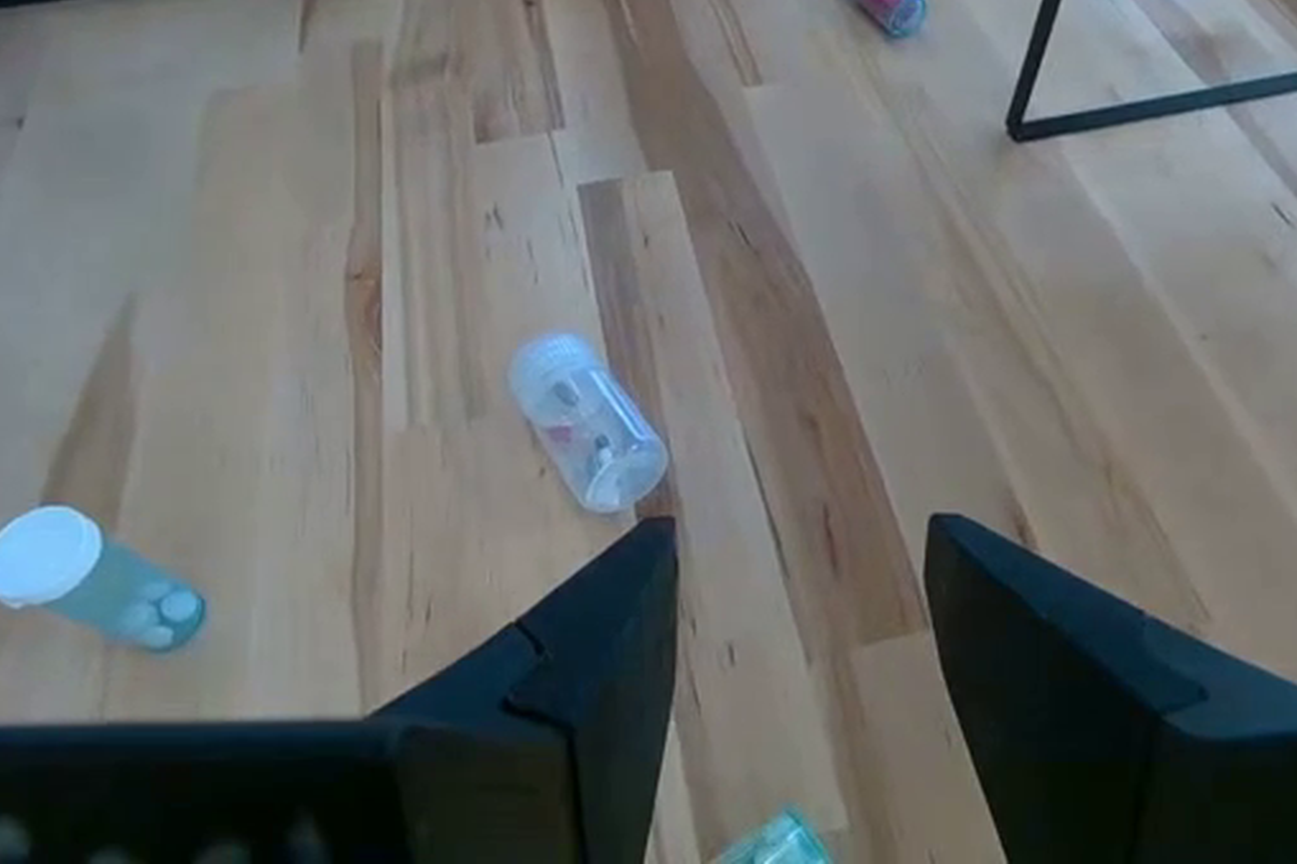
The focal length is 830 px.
<question>When passing the bottle at pixel (605, 447) over to the white cap at pixel (44, 549), does the object travel leftward in the photo?</question>
<answer>yes</answer>
<question>Would a gripper moving from the bottle at pixel (605, 447) to the white cap at pixel (44, 549) need to go leftward in the frame?</question>
<answer>yes</answer>
